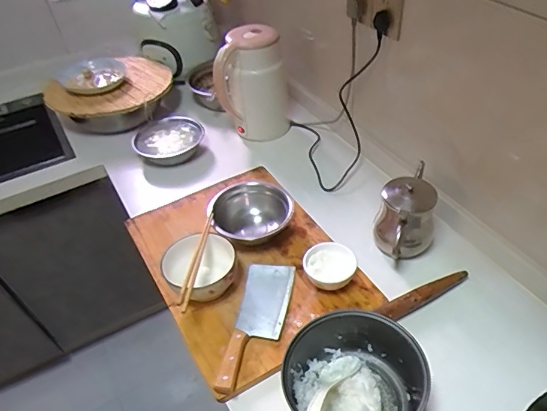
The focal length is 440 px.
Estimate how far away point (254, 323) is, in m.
0.77
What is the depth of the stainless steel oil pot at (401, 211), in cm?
88.2
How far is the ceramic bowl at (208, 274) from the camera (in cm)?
82.4
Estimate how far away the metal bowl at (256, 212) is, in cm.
92.4
